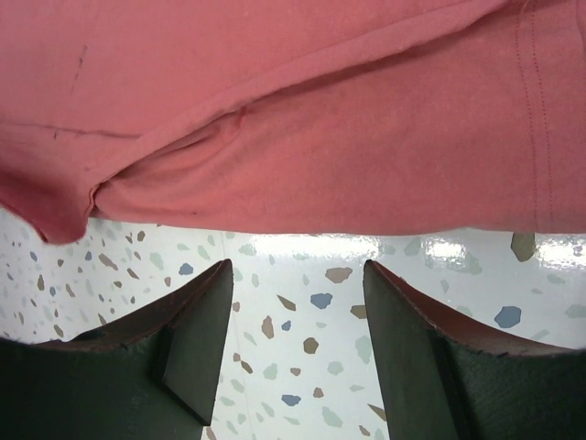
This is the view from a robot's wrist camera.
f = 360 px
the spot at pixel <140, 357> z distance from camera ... 6.4 centimeters
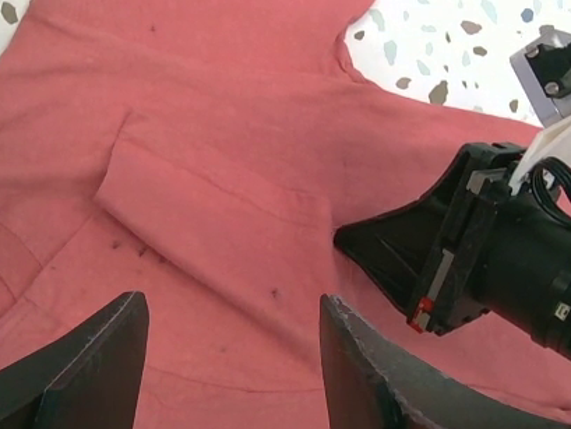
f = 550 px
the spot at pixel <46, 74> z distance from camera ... 30.9 centimeters
